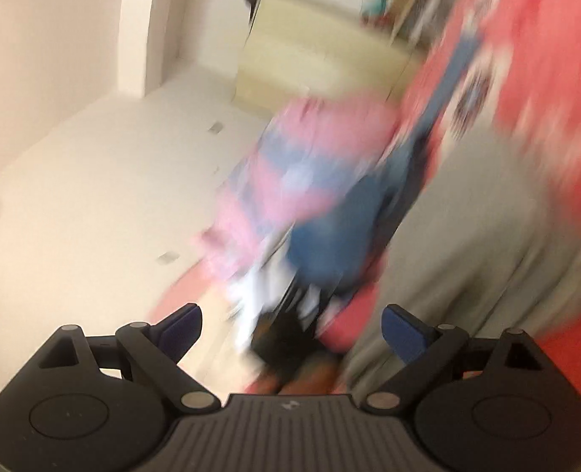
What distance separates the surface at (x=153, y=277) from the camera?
Approximately 1.642 m.

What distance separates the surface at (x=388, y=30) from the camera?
Approximately 1.961 m.

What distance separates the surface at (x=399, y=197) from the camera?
Approximately 0.585 m.

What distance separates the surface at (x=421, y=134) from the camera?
Approximately 0.629 m.

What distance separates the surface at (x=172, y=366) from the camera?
Approximately 0.069 m.

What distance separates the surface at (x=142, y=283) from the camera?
Approximately 1.599 m.

